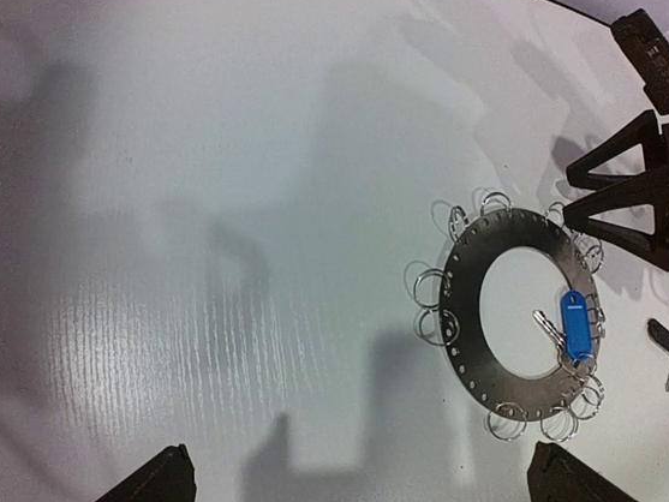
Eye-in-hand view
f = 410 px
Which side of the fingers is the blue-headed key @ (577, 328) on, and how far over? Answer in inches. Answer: 6 in right
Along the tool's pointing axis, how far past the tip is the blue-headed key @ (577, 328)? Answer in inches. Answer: roughly 6 in
